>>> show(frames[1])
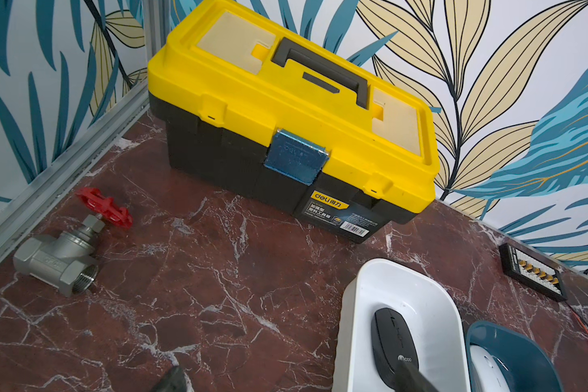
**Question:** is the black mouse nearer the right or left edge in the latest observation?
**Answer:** right

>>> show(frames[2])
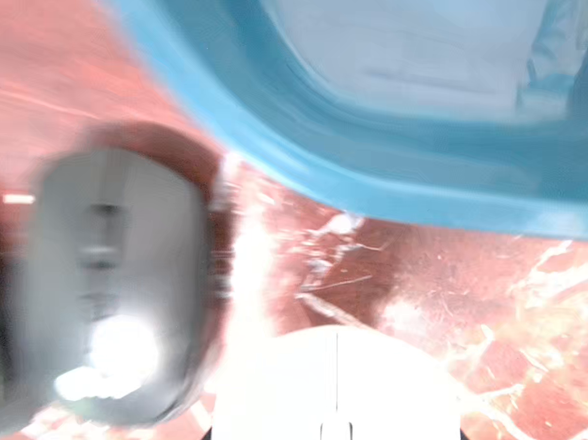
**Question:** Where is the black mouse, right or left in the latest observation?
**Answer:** left

